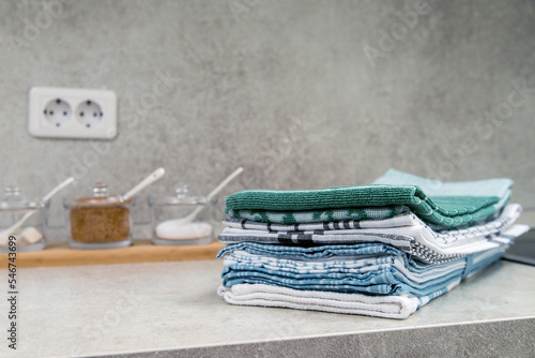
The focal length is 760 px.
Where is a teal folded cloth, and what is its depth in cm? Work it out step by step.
Pixel: (388, 195)
Edge pixels: (226, 202), (508, 197)
Size in pixels = √((508 - 226)² + (202 - 197)²) = 282 px
Physical size ≈ 26.7 cm
Depth = focal length × physical size / size in pixels = 760 × 26.7 / 282 = 72.0 cm
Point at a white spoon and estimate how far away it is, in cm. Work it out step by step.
Pixel: (196, 211)
Edge pixels: (156, 232), (242, 170)
Size in pixels = √((242 - 156)² + (232 - 170)²) = 106 px
Physical size ≈ 14.0 cm
Depth = focal length × physical size / size in pixels = 760 × 14.0 / 106 = 100.4 cm
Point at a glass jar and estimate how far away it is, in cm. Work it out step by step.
Pixel: (100, 221)
Edge pixels: (69, 224), (131, 217)
Size in pixels = √((131 - 69)² + (224 - 217)²) = 62 px
Physical size ≈ 8.0 cm
Depth = focal length × physical size / size in pixels = 760 × 8.0 / 62 = 98.1 cm
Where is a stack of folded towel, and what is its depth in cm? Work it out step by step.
Pixel: (364, 242)
Edge pixels: (218, 255), (526, 227)
Size in pixels = √((526 - 218)² + (255 - 227)²) = 309 px
Physical size ≈ 28.5 cm
Depth = focal length × physical size / size in pixels = 760 × 28.5 / 309 = 70.1 cm
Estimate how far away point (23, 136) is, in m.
1.03
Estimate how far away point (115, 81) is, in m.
1.06
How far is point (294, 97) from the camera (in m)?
1.15
